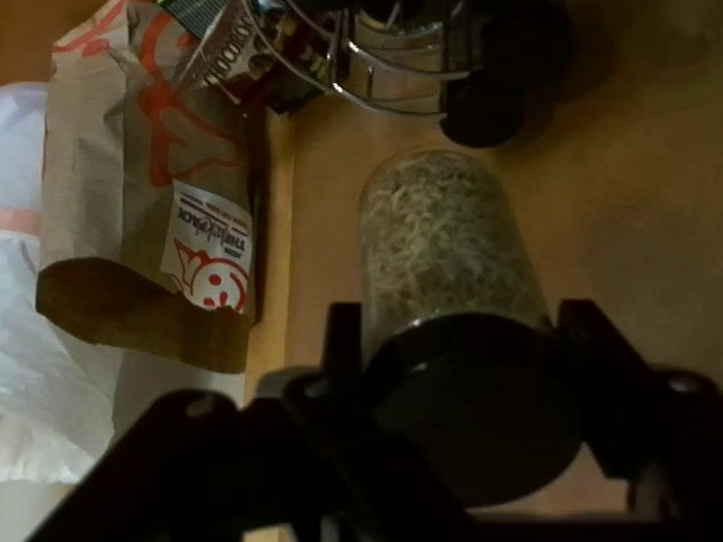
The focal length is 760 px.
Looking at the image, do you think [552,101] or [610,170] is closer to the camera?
[610,170]

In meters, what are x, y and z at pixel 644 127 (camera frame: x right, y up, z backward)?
(0.143, 0.073, -0.392)

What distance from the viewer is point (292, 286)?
1.738 ft

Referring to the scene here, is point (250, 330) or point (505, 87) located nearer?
point (505, 87)

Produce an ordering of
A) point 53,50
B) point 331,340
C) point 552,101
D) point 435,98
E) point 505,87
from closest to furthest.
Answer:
point 331,340
point 505,87
point 552,101
point 435,98
point 53,50

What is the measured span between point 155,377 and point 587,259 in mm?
387

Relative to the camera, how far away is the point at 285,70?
0.57m

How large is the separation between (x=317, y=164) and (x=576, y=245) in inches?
9.12

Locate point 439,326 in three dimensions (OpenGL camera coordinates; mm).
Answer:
(15, -11, -148)

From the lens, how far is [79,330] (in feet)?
1.65

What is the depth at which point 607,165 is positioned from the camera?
398 mm

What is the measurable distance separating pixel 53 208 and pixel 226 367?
6.60 inches

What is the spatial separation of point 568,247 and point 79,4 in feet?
1.58

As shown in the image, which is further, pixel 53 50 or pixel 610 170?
pixel 53 50

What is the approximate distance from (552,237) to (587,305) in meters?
0.24

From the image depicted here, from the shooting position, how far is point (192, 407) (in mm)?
115

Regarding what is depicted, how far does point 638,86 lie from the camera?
40.5cm

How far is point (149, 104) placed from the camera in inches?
21.39

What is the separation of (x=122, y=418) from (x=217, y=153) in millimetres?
245

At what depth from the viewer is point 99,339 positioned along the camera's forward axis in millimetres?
514

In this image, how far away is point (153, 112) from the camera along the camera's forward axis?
0.54 meters

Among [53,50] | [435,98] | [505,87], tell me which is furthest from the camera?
[53,50]

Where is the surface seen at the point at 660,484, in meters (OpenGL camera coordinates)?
(0.042, -0.030, -0.109)
